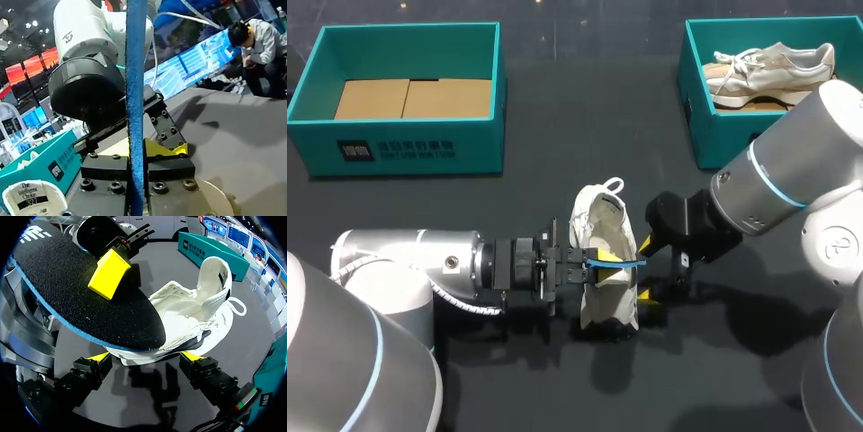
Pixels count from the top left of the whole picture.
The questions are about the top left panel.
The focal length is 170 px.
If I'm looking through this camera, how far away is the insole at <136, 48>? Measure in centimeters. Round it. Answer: Approximately 7 cm
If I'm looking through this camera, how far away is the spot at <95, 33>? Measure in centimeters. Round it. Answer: Approximately 21 cm
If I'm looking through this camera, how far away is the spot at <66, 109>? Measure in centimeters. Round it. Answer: Approximately 16 cm
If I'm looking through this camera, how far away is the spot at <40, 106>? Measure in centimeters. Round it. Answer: Approximately 568 cm
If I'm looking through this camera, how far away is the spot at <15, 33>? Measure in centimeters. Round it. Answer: Approximately 415 cm
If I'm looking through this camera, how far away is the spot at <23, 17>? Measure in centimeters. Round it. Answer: Approximately 380 cm
